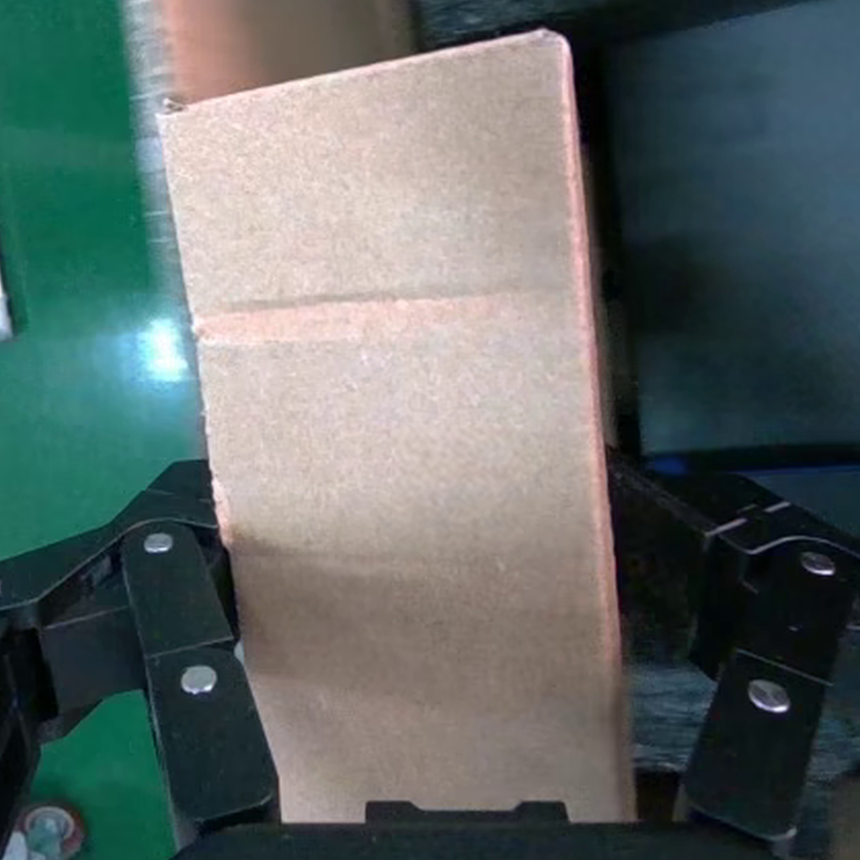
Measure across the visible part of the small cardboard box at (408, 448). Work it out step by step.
Actual size ≈ 5.4 cm
Opposite edges: (213, 473), (602, 425)
Size in pixels = √((602 - 213)² + (473 - 425)²) = 392 px
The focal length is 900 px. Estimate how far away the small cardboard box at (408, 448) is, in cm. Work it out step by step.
Distance = focal length × actual size / size in pixels = 900 × 5.4 / 392 = 12.4 cm
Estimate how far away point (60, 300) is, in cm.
117.2
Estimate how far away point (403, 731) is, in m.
0.129
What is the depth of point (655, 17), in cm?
29.7
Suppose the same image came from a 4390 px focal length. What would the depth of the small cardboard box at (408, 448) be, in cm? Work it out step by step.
Distance = focal length × actual size / size in pixels = 4390 × 5.4 / 392 = 60.5 cm
